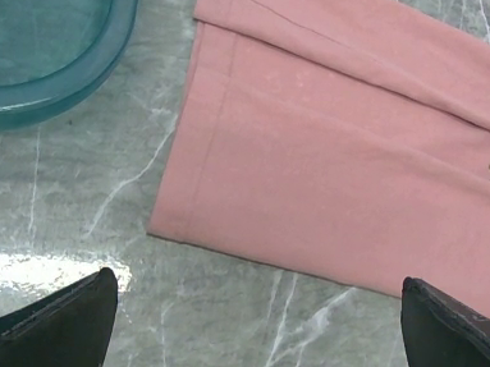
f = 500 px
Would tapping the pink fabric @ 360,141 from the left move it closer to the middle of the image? No
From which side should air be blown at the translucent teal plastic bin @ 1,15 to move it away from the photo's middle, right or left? Right
